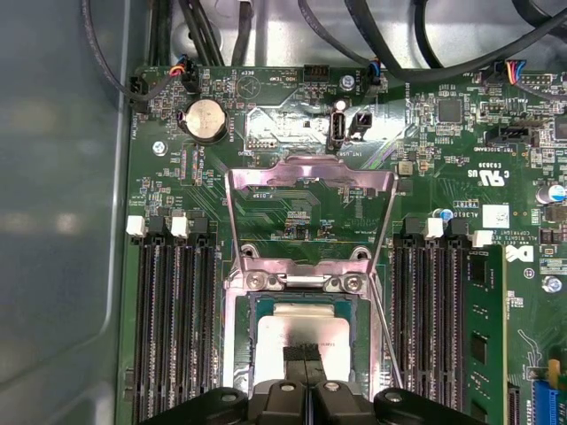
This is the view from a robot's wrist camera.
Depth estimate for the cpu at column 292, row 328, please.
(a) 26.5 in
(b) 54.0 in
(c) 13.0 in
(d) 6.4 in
d
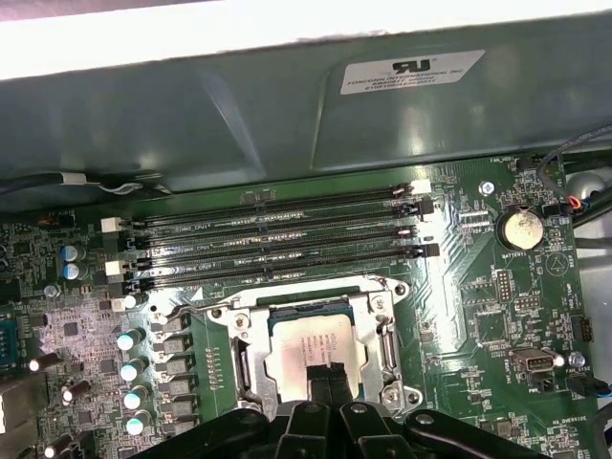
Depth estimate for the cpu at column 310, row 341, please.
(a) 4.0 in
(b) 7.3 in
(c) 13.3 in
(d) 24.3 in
b
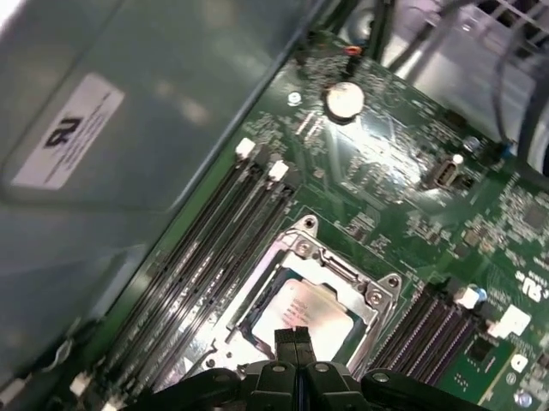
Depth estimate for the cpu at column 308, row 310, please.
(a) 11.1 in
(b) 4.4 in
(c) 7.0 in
c
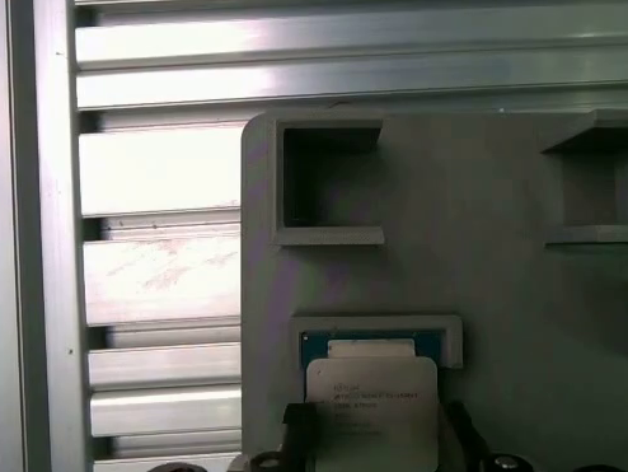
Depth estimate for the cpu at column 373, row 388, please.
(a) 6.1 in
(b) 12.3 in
a
